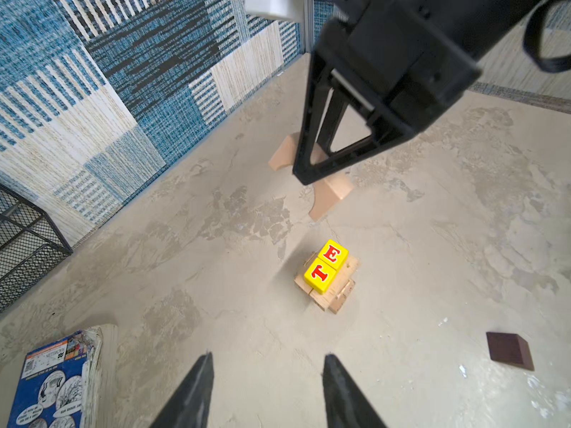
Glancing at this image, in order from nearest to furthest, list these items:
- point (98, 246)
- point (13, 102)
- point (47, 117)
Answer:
point (13, 102)
point (47, 117)
point (98, 246)

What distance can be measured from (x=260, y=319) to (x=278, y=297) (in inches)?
1.53

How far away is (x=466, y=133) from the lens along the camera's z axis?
1.604ft

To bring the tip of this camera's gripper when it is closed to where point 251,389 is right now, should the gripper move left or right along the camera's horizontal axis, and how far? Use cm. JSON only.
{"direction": "left", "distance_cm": 3.6}

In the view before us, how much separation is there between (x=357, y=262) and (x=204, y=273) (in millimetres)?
245

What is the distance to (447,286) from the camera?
0.351 meters

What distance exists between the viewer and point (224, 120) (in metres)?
0.623

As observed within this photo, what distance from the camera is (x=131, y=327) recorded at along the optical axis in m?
0.366

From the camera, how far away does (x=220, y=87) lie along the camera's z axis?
1.960 feet

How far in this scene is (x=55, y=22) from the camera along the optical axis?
1.060 feet

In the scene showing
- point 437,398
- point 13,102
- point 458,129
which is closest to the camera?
point 437,398

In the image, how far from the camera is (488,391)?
29.2 cm

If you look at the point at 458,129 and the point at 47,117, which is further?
the point at 458,129

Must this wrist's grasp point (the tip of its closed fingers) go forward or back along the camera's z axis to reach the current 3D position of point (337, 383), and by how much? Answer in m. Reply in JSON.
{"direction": "back", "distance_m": 0.020}

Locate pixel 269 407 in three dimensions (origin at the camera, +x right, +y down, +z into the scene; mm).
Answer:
(-20, 222, 300)

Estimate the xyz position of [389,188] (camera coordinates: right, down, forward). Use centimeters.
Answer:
(18.5, -4.4, 44.5)

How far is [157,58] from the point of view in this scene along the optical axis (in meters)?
0.453

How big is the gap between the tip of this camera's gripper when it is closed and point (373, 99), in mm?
108

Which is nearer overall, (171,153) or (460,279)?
(460,279)

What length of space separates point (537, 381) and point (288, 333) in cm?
28.0

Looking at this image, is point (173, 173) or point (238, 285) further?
point (173, 173)

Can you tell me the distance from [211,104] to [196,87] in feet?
0.183

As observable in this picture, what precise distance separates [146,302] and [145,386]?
0.111m

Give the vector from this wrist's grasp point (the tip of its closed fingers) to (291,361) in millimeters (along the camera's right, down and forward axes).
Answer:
(15, 133, 227)

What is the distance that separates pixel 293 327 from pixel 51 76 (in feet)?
1.693

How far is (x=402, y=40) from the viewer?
3.52 inches

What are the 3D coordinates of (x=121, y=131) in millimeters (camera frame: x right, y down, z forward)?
(-333, -156, 458)
